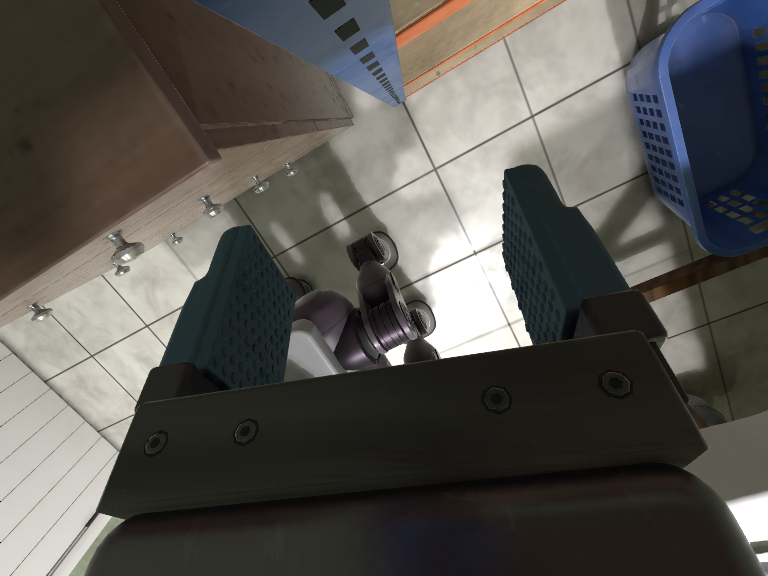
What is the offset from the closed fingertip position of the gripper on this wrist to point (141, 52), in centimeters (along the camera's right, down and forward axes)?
(-14.8, -12.8, 10.3)

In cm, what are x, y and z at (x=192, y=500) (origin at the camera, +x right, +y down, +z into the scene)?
(-3.1, 3.4, 6.2)

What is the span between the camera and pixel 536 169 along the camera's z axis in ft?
0.348

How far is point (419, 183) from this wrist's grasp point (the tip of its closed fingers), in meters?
1.092

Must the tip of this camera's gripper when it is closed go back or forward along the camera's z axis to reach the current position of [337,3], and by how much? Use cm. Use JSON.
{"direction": "back", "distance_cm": 2.0}

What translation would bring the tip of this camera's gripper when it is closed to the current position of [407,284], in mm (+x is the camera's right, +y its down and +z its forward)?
(80, 4, 1184)

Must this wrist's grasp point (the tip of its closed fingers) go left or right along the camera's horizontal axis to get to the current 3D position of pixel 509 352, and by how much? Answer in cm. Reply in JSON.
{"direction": "right", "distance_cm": 2.1}

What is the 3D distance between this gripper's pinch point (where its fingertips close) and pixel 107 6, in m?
0.237

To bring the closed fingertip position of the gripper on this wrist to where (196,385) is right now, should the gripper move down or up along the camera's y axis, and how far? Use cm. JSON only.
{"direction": "down", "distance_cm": 3.8}

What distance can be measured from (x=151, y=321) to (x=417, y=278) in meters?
1.007

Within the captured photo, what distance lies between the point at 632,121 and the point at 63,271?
4.337ft

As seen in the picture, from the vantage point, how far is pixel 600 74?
1.029 m

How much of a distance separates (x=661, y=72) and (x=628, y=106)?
289 mm

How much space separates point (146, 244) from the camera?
0.894 m

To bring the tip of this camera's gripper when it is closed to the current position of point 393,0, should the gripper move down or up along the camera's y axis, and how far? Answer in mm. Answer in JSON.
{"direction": "up", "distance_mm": 143}

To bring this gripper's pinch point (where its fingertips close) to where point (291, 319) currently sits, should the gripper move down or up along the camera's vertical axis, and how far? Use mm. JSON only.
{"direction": "down", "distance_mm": 27}

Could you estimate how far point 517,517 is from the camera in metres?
0.050

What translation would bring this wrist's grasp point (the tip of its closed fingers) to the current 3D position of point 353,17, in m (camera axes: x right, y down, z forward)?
(-0.011, -0.077, 0.001)

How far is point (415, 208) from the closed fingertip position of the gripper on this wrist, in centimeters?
110.5

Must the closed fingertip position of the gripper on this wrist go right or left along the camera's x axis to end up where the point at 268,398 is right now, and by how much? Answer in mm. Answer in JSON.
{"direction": "left", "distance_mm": 21}
